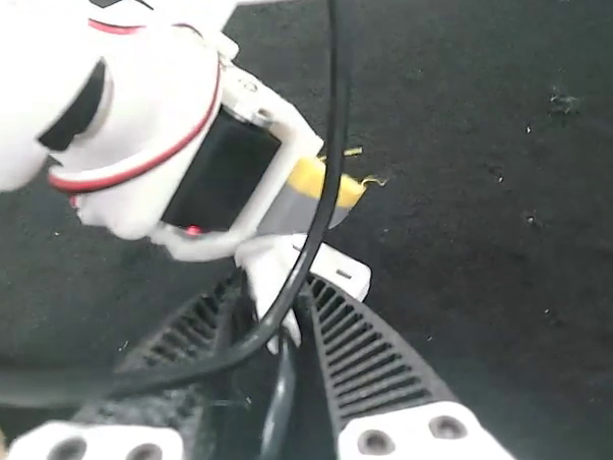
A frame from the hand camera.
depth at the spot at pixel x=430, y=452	73 mm.
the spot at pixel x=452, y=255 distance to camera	215 mm.
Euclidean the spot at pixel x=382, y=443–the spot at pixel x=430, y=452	8 mm.
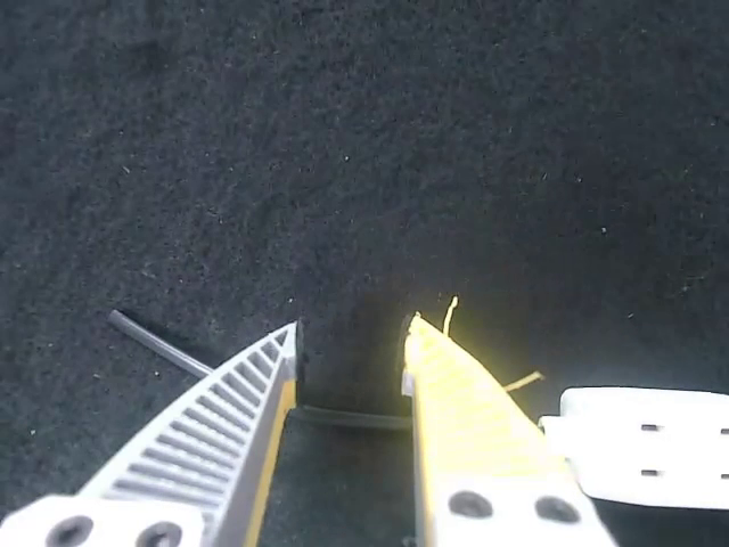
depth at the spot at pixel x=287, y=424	149 mm.
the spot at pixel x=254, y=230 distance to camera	154 mm.
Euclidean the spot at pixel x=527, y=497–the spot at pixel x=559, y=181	116 mm.
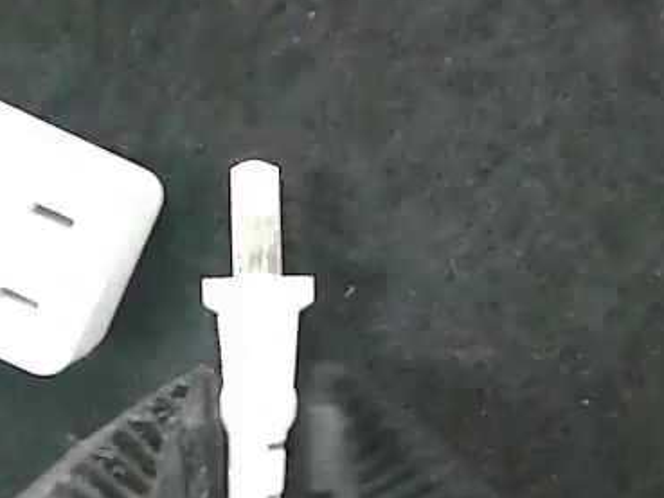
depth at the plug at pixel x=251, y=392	113 mm.
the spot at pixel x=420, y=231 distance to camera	126 mm.
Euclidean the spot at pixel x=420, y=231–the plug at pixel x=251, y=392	36 mm.
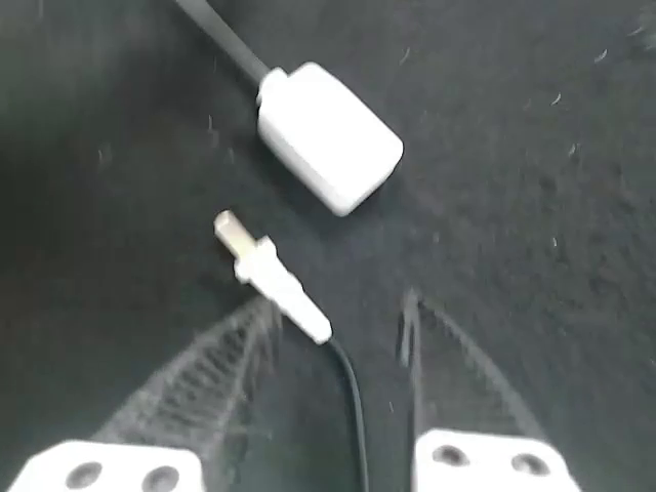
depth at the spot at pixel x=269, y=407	153 mm.
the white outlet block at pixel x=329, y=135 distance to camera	159 mm.
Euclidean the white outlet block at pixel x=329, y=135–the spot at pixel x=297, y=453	106 mm.
